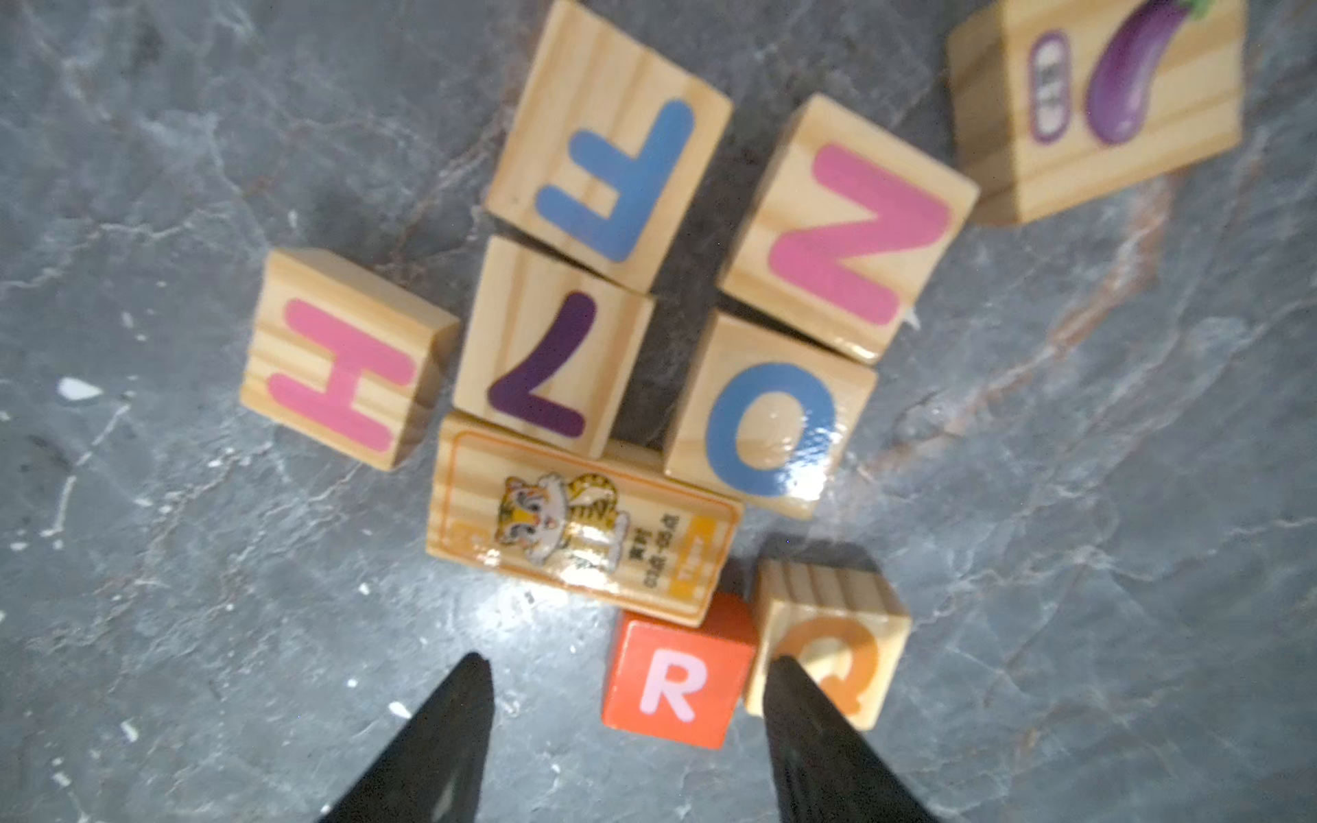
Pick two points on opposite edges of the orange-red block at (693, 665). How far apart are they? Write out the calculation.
True span ≈ 3.0 cm
Endpoints: (614, 648), (747, 677)
Span in the image = √((747 − 614)² + (677 − 648)²) = 136 px
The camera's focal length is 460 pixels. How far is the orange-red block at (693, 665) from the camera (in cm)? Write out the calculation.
Distance = focal length × true span / span in the image = 460 × 3.0 / 136 = 10.1 cm
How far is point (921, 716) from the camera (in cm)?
12.1
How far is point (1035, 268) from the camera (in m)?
0.087
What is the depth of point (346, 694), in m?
0.128
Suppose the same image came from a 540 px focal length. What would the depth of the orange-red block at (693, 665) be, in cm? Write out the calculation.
Distance = focal length × true span / span in the image = 540 × 3.0 / 136 = 11.9 cm
